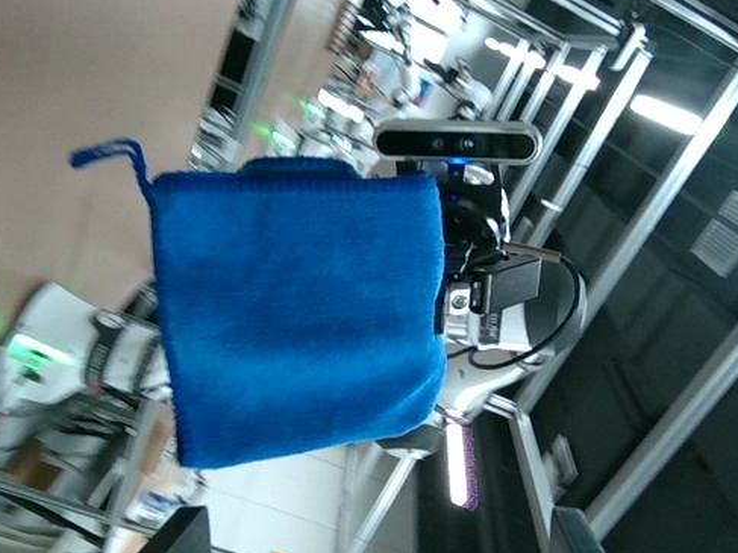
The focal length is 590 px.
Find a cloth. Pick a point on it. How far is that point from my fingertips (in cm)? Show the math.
Where the fingertips would meet: pixel (381, 543), depth ≈ 16.4 cm
Cloth: pixel (297, 265), depth ≈ 23.7 cm
Ahead = object depth - fingertip depth = 23.7 - 16.4 = 7.3 cm
Right of the fingertips ≈ -3.8 cm
Down from the fingertips ≈ -8.5 cm
Total distance = √(ahead² + right² + down²) = √(7.3² + (-3.8)² + (-8.5)²) = 11.8 cm
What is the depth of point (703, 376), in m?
1.09
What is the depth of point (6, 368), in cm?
92.5
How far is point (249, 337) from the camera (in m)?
0.24
